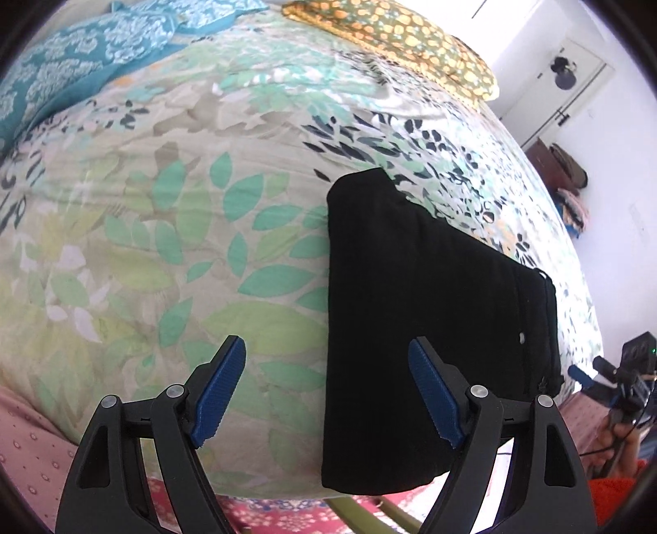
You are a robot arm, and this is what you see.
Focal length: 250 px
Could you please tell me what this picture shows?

It shows a folded black garment lying on a bed with a leaf-print cover, with dark gripper jaws with blue pads in the foreground.

depth check: pixel (240, 479) vs pixel (139, 142), which is farther

pixel (139, 142)

How far away from the viewer does pixel (279, 451) sit? Measure in centimetres.

13.3 centimetres

which one closer to camera, pixel (386, 148) or the black pants at pixel (431, 321)?

the black pants at pixel (431, 321)

Is the leaf-print bedcover at pixel (164, 205) at less than 50 centimetres from the camera?

yes

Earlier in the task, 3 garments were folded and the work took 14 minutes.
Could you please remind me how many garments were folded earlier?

3 garments

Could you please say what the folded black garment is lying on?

The leaf-patterned bed cover

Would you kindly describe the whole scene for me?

A bed with a leaf-print cover fills most of the view, with patterned pillows at its far end and a folded black garment near the front edge. Dark gripper jaws with blue pads reach in from the bottom, and a person's hand is partly visible at the lower right near another dark device. A white wall and a door are in the background.

